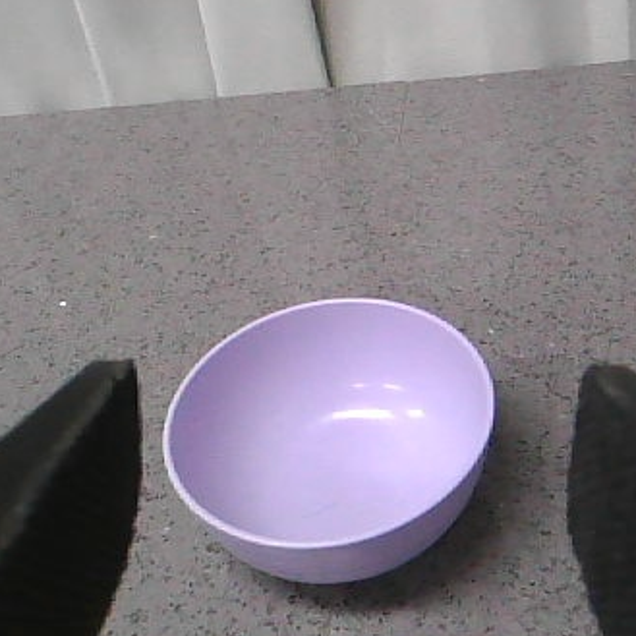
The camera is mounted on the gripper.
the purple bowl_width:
130 mm
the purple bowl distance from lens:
427 mm
